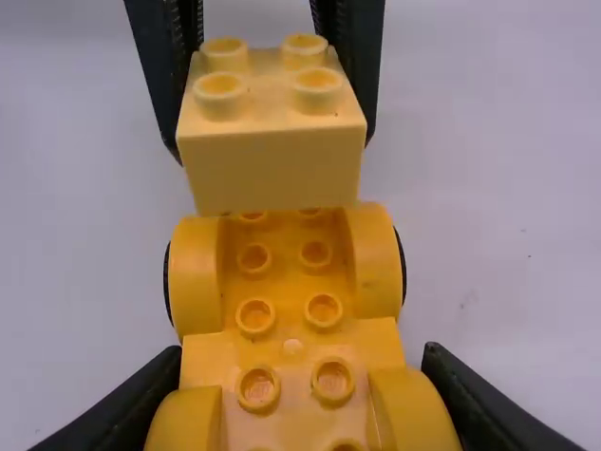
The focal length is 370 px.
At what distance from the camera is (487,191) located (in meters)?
0.15

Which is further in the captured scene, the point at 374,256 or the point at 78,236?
the point at 78,236

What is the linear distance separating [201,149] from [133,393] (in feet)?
0.15

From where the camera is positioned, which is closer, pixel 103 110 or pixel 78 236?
pixel 78 236

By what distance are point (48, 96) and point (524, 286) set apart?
231mm

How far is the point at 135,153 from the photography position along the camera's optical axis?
0.533ft

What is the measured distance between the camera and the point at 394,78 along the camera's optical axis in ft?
0.68

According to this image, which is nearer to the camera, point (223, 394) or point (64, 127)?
point (223, 394)

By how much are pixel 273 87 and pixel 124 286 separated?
0.09m

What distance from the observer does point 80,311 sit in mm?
115

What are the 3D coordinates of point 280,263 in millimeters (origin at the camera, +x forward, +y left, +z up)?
(99, 5, -10)

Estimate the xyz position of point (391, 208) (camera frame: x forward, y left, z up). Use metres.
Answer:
(0.145, -0.035, 0.007)

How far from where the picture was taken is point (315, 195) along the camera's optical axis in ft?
0.24

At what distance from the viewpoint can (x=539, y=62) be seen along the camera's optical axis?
0.735 feet

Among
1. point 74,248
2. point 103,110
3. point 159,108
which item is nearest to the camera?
point 159,108

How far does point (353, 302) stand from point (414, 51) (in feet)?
0.64

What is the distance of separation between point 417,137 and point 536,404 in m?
0.12

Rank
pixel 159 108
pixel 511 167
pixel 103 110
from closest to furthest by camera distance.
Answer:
1. pixel 159 108
2. pixel 511 167
3. pixel 103 110

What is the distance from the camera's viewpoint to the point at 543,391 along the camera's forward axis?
10.2 cm

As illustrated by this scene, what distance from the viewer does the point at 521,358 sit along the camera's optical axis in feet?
0.35

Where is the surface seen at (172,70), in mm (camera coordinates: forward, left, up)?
(71, 25, 30)

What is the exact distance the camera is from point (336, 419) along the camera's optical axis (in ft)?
0.25

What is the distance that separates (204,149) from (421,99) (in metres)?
0.16
